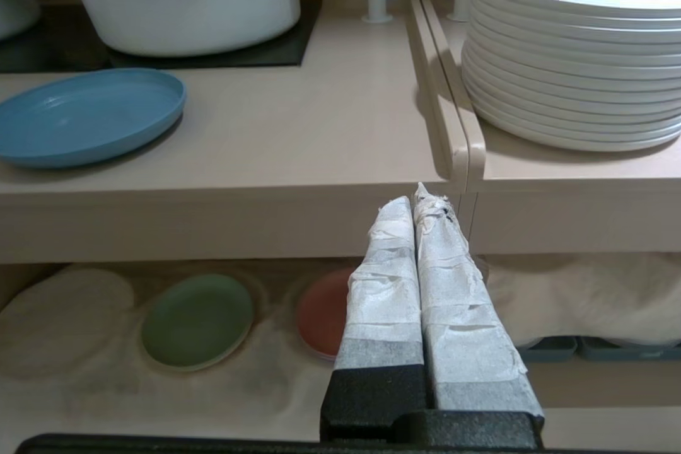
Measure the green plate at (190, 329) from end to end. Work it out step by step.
True size: about 19.1 cm
Opposite edges: (158, 362), (237, 282)
Size in pixels = sqrt((237 - 158)^2 + (362 - 282)^2) = 112 px
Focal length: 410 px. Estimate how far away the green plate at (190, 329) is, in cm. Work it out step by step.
Distance = focal length * true size / size in pixels = 410 * 19.1 / 112 = 69.9 cm
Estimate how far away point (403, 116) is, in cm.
42.7
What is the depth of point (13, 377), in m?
0.674
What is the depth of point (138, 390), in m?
0.671
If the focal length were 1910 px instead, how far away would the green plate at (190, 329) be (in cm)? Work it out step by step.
Distance = focal length * true size / size in pixels = 1910 * 19.1 / 112 = 325.7 cm
